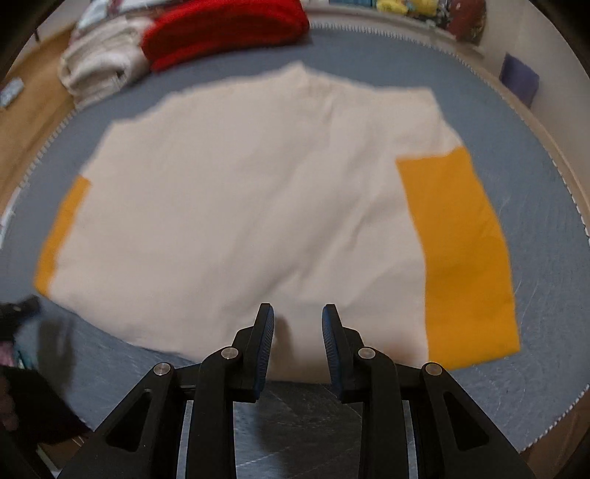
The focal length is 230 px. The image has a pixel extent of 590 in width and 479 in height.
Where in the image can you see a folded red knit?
(221, 26)

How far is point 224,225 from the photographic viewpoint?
0.18m

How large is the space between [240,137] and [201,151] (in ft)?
0.14

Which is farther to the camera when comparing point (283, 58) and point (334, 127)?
point (283, 58)

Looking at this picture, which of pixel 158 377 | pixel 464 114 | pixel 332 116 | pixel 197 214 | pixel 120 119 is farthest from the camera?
pixel 120 119

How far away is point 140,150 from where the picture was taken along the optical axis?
0.723 feet

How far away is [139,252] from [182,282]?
0.193 feet

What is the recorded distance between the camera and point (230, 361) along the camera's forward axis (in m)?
0.07

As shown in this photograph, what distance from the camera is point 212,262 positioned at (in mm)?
168

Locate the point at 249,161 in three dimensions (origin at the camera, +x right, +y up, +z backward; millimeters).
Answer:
(-42, 82, -194)

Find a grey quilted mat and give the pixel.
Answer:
(545, 294)

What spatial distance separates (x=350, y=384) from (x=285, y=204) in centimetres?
14.0

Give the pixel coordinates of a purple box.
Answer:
[520,79]

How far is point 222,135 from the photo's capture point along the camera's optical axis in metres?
0.21

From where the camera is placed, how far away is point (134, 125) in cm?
23.9

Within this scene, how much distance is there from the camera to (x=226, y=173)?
19.2 centimetres

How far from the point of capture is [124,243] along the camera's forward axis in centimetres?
18.0

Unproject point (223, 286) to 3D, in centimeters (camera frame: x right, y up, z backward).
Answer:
(-5.5, -2.8, -16.5)

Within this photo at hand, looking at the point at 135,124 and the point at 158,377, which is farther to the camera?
the point at 135,124

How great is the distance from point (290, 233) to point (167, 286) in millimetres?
112

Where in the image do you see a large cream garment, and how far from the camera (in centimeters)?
[240, 206], 18.0 centimeters
